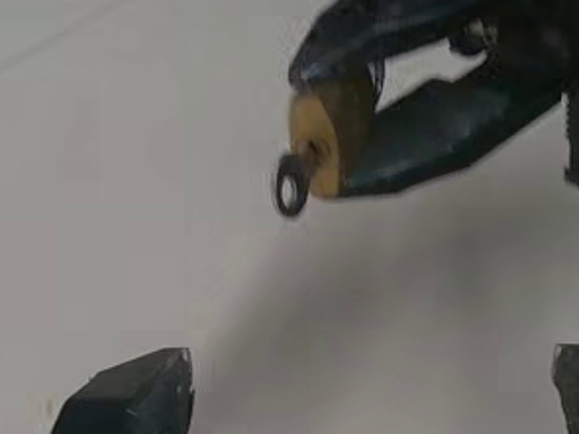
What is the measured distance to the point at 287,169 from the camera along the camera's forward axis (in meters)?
0.160

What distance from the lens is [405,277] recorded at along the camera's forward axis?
1.008ft

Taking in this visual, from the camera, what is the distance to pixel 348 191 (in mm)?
153

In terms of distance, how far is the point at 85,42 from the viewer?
467mm

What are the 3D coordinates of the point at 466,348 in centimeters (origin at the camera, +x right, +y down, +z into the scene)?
(6.5, 4.8, 27.7)

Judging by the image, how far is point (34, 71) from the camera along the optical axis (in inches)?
16.85

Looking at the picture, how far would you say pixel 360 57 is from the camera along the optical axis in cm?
14.6

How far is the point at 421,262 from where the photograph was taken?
0.316 m

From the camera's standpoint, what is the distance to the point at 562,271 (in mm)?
324

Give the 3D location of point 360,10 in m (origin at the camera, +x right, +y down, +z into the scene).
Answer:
(0.014, -0.039, 0.153)

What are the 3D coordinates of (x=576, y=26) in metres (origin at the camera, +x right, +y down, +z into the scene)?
(0.062, -0.041, 0.170)

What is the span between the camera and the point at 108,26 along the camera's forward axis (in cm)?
49.2

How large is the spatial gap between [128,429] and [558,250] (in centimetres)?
29.6
